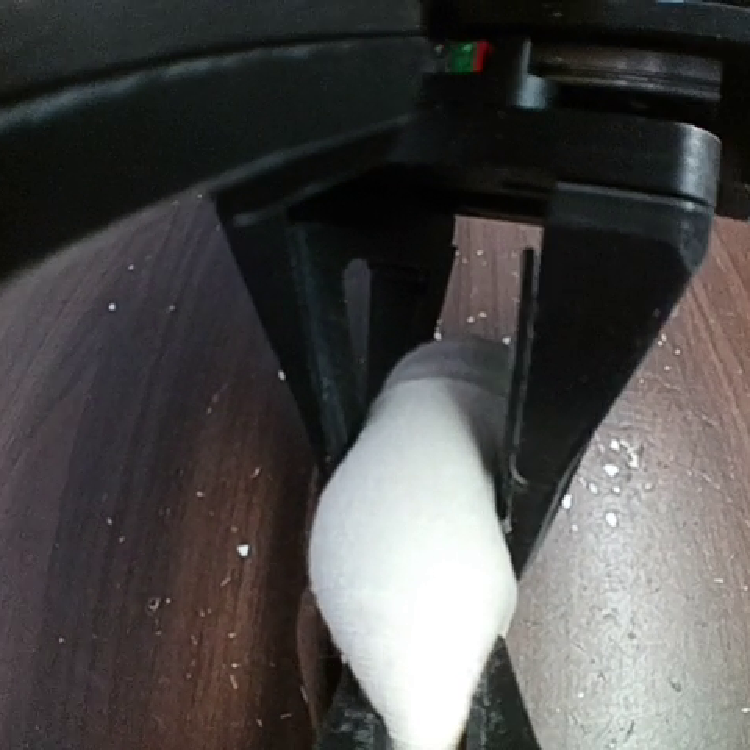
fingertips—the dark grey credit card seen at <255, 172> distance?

I don't see any dark grey credit card in this image.

